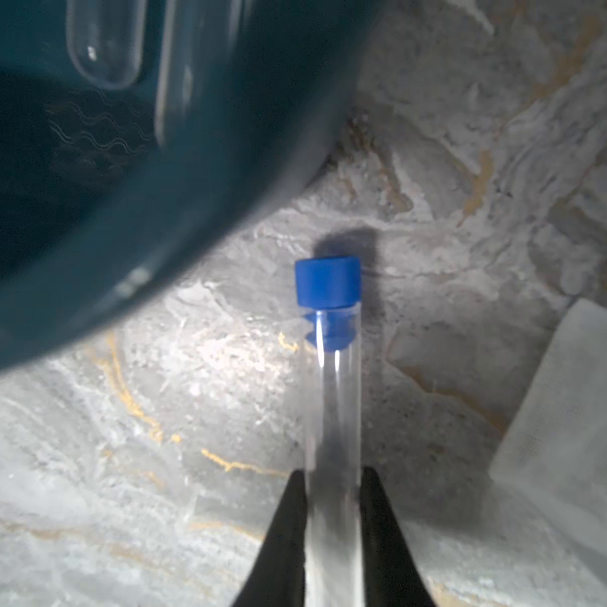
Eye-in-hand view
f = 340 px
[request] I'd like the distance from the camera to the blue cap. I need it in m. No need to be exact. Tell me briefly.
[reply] Along the camera's viewing axis, the blue cap is 0.08m out.
